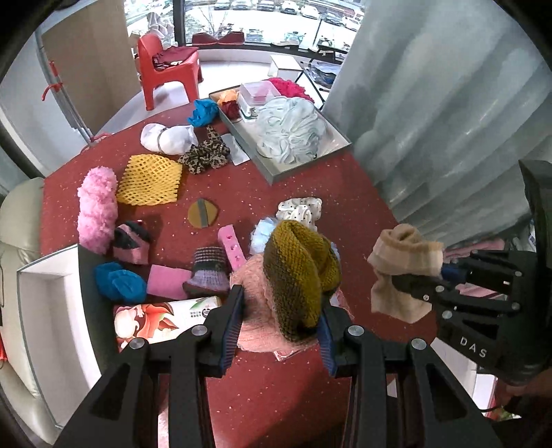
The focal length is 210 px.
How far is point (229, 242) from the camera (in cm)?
27.6
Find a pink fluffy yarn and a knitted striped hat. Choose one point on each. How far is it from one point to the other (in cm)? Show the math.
Pink fluffy yarn: pixel (286, 88), depth ≈ 38.1 cm
Knitted striped hat: pixel (299, 263), depth ≈ 9.1 cm
Gap across the image ≈ 33.1 cm
Depth gap = 38.1 - 9.1 = 29.0 cm
Distance = √(gap across the image² + depth gap²) = √(33.1² + 29.0²) = 44.0 cm
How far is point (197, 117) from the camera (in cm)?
35.7
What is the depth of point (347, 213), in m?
0.370
